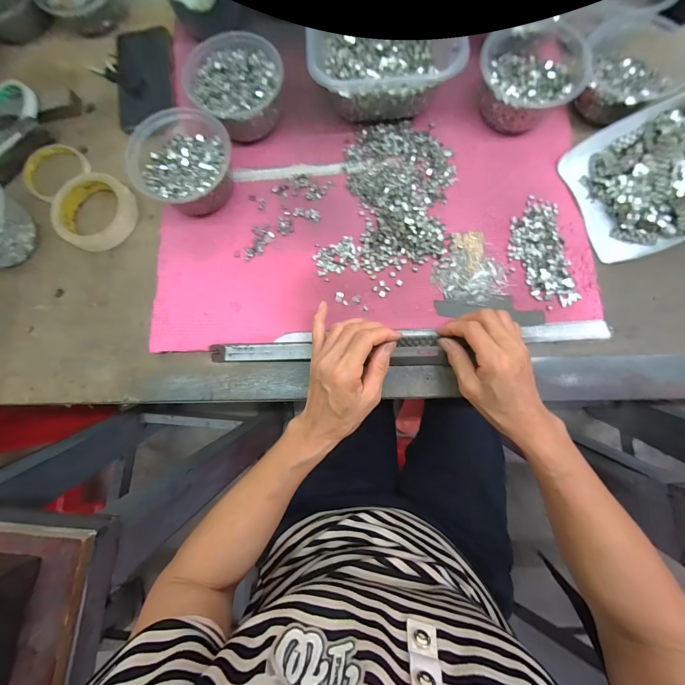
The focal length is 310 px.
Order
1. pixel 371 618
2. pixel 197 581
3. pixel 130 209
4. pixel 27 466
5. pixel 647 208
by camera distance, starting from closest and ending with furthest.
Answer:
pixel 371 618
pixel 197 581
pixel 647 208
pixel 130 209
pixel 27 466

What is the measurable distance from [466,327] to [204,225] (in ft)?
1.104

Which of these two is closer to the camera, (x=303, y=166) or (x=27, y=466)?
(x=303, y=166)

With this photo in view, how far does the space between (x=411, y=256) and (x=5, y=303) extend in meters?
0.511

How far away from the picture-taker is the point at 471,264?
1.218ft

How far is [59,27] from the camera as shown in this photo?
0.476 m

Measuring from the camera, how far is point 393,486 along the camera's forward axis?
0.536 meters

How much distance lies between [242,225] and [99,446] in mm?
690

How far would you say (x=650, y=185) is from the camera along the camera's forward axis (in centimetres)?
35.2

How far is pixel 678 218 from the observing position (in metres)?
0.353

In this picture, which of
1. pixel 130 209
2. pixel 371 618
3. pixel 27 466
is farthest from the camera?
pixel 27 466

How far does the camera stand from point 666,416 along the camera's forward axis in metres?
0.669

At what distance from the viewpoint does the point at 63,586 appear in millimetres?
375

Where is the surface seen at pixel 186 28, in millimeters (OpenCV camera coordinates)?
(-222, -446, 442)

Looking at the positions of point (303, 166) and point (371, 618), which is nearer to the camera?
point (371, 618)

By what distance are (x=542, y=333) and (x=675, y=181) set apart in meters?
0.220

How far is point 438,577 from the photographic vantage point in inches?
13.30

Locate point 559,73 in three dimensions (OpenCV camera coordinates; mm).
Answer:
(257, -317, 367)

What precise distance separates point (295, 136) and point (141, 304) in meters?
0.295

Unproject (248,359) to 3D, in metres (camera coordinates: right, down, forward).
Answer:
(-0.110, 0.020, 0.363)

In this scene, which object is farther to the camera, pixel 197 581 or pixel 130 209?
pixel 130 209

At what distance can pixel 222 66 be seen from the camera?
384 mm

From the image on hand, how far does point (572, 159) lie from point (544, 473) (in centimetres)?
37.2
